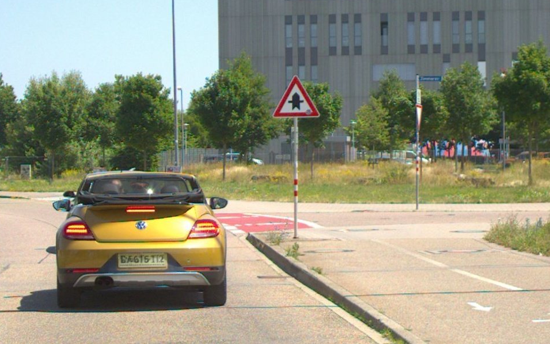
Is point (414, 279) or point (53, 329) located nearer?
point (53, 329)

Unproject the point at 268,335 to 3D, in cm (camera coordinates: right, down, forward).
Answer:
(-6, 142, 1718)

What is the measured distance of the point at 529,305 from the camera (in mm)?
18927

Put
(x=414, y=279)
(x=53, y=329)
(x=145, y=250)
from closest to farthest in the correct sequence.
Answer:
(x=53, y=329), (x=145, y=250), (x=414, y=279)

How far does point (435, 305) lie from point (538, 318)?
2.05m

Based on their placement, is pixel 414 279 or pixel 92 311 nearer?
pixel 92 311

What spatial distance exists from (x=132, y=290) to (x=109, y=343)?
315cm

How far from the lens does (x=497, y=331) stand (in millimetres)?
16571

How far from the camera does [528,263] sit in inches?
1039

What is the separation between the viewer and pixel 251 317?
64.0ft

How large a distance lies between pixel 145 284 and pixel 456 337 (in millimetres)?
4413

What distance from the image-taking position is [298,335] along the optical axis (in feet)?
56.7

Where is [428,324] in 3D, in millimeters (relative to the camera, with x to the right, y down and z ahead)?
(1343, 1328, 17380)

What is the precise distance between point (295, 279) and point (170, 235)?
21.2 ft

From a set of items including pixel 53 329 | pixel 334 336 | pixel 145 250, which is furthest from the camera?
pixel 145 250

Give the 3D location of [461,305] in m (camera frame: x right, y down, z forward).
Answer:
(1.81, 1.29, 19.25)

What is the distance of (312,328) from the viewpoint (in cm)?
1807

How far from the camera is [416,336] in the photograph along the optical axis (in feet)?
53.3

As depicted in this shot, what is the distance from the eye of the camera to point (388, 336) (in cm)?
1695

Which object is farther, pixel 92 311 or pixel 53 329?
pixel 92 311

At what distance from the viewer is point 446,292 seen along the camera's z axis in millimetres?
20975

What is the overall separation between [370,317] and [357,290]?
2.59 meters

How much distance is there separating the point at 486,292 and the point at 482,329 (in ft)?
13.7
